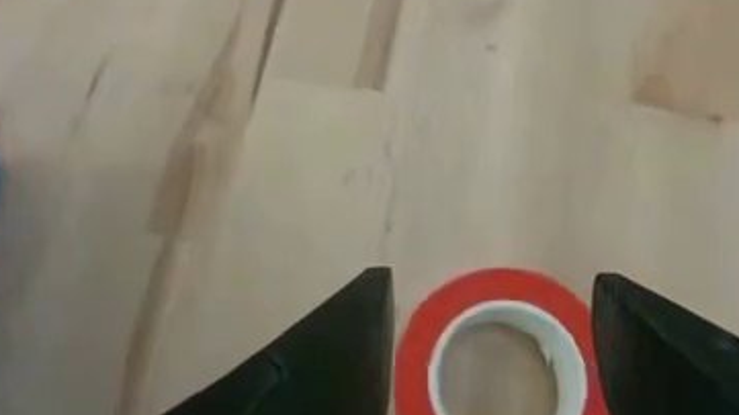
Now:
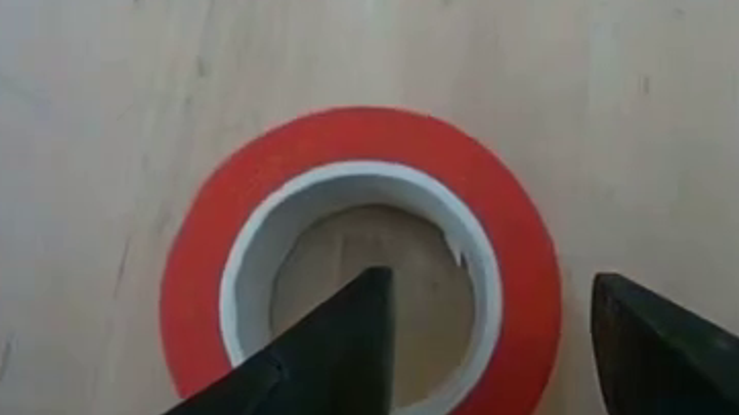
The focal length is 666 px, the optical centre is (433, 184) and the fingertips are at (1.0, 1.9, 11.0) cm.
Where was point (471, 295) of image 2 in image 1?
[555, 381]
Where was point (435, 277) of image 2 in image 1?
[533, 370]
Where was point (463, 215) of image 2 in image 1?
[563, 335]
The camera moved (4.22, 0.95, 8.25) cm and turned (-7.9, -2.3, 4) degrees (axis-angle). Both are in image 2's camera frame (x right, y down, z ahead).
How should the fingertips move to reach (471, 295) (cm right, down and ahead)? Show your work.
Match in image 1: (555, 381)
Lens distortion: small
Corrected for the turn = (555, 381) rotated by (7.9, 2.3, -4) degrees = (589, 276)
Disparity in x = 589 − 471 = 118 px
Pixels from centre = 589 − 433 = 156 px
Depth = (focal length × move right − pixels from centre × move ahead) / disparity = (666 × 4.22 − 156 × 8.25) / 118 = (2810.52 − 1287) / 118 = 1523.52 / 118 = 12.9 cm
Right of the camera = (x − centre x) × depth / focal length = (471 − 433) × 12.9 / 666 = 0.7 cm
Down from the camera = (y − centre y) × depth / focal length = (295 − 184) × 12.9 / 666 = 2.2 cm
From the fingertips = (right, down, depth) − fingertips = (0.7, 2.2, 12.9) − (1.0, 1.9, 11.0) = (-0.3, 0.3, 1.9) cm
Would closing now pinch that exact spot? no
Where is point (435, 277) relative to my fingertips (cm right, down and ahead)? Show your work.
Match in image 1: (533, 370)
Lens distortion: small
Corrected for the turn = (533, 370) rotated by (7.9, 2.3, -4) degrees = (567, 267)
Disparity in x = 567 − 435 = 132 px
Pixels from centre = 567 − 433 = 134 px
Depth = (focal length × move right − pixels from centre × move ahead) / disparity = (666 × 4.22 − 134 × 8.25) / 132 = (2810.52 − 1105.5) / 132 = 1705.02 / 132 = 12.9 cm
Right of the camera = (x − centre x) × depth / focal length = (435 − 433) × 12.9 / 666 = 0.0 cm
Down from the camera = (y − centre y) × depth / focal length = (277 − 184) × 12.9 / 666 = 1.8 cm
From the fingertips = (right, down, depth) − fingertips = (0.0, 1.8, 12.9) − (1.0, 1.9, 11.0) = (-1.0, -0.1, 1.9) cm
Would closing now pinch that exact spot? no
